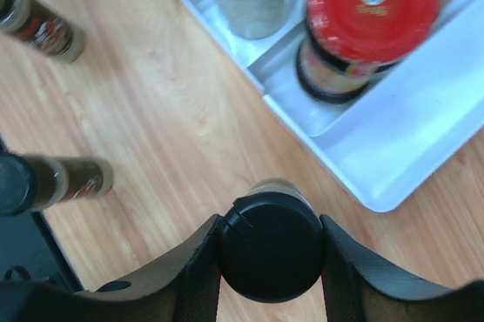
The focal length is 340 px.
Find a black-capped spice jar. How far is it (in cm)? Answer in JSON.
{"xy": [30, 22], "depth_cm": 24.0}
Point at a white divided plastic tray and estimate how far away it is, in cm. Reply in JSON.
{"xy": [384, 141], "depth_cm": 30.5}
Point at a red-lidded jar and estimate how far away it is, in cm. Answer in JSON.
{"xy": [368, 19], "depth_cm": 16.5}
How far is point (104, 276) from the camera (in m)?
0.314
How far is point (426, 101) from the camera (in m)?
0.304
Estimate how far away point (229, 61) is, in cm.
30.4
